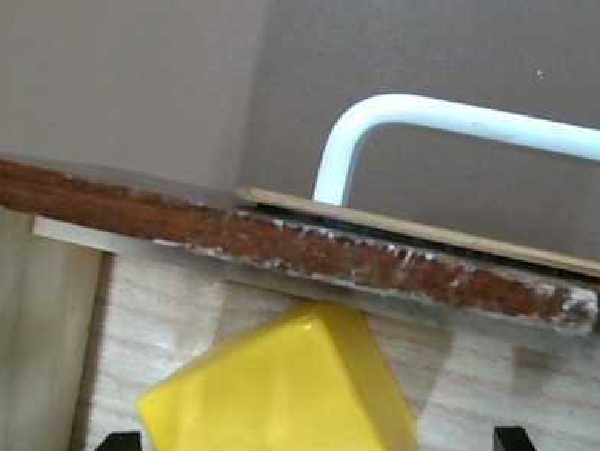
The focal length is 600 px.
Prompt: For the log: distance between the thin white U-shaped bar handle at 557,134 and the surface at 13,179 (mm)?
Response: Roughly 116 mm.

Prompt: For the log: distance between the surface at 280,54 and the surface at 377,223 (mm)?
Response: Roughly 179 mm.

Prompt: For the log: distance between the surface at 390,68 and the surface at 382,319 (mm)?
Response: Roughly 147 mm.

